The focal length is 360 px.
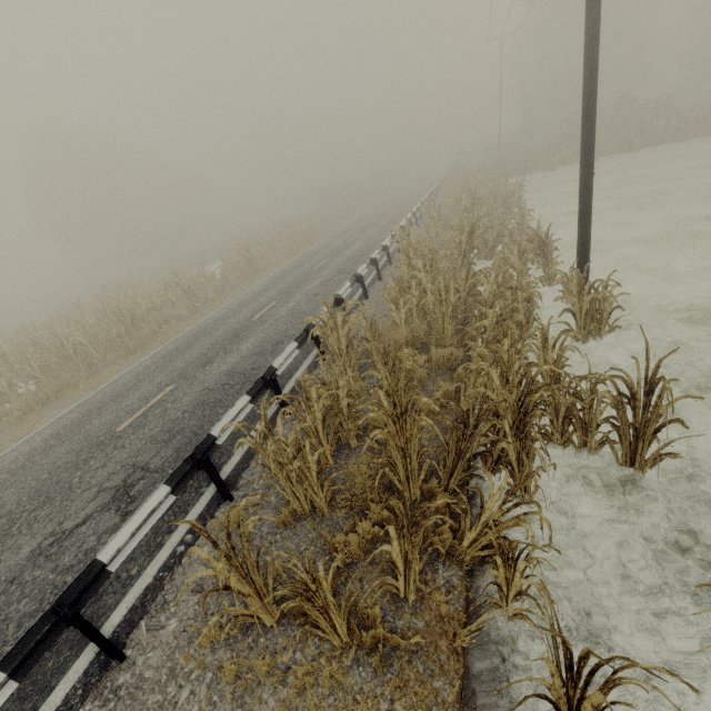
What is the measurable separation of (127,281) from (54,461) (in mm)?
25889

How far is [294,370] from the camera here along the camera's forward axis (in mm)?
8359

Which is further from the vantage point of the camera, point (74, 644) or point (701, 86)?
point (701, 86)

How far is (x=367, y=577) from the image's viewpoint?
12.5 feet

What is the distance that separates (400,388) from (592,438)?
2.75 meters

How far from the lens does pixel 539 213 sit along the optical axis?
1950 cm

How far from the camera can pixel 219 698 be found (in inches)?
127

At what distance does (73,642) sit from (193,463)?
2.13 metres

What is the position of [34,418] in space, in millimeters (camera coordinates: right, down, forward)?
(-9727, 1905, 10789)

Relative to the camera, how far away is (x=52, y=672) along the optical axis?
365cm

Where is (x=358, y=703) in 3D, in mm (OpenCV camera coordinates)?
(23, 2870, 2930)

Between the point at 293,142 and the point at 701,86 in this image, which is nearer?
the point at 701,86

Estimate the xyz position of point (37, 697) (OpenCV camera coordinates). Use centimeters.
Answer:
(-312, 335, 349)

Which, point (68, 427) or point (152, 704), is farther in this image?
point (68, 427)

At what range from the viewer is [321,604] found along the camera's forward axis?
302cm

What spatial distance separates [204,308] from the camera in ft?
57.6

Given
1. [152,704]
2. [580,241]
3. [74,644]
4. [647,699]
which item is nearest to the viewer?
[647,699]

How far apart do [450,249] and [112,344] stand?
13737 mm

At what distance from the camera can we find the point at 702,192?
1491 cm

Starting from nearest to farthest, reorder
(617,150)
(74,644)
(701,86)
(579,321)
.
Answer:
(74,644), (579,321), (617,150), (701,86)

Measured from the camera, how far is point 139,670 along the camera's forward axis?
3602 millimetres
